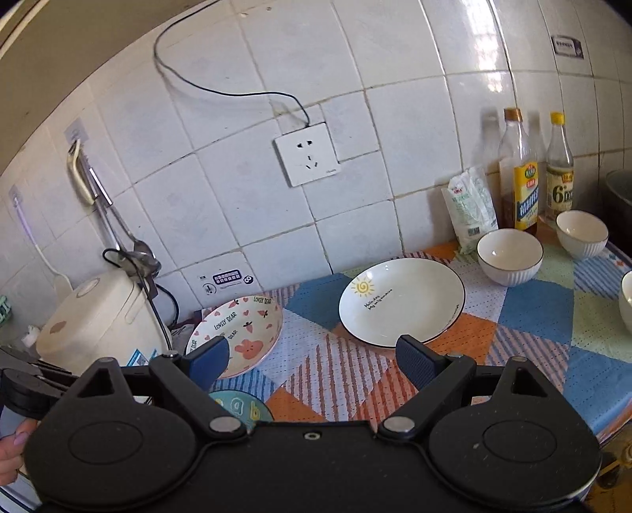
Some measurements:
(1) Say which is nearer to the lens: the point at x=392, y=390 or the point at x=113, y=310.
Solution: point at x=392, y=390
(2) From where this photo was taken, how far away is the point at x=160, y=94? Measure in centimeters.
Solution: 36.9
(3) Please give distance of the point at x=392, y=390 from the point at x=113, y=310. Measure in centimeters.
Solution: 44.9
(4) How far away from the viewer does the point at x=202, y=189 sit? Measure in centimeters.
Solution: 46.6
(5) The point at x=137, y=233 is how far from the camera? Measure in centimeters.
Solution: 50.1
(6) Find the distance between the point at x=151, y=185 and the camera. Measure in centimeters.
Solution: 45.3
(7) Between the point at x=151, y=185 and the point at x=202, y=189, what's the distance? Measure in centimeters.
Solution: 10.2
